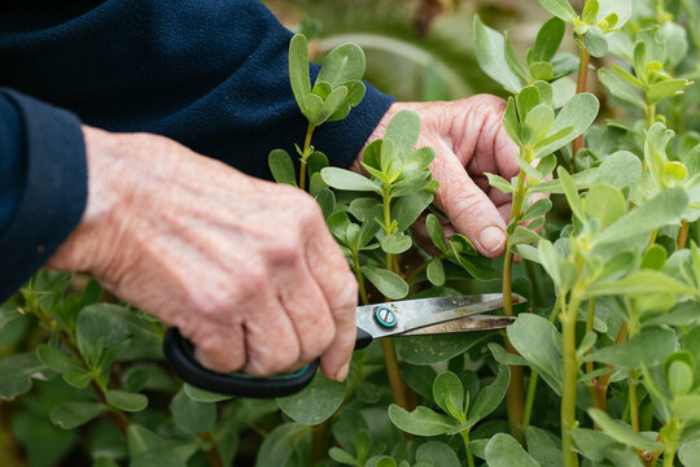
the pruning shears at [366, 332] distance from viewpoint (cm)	54.5
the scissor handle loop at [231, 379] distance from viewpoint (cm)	50.9
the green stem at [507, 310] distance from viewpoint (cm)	56.1
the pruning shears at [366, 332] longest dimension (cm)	16.8
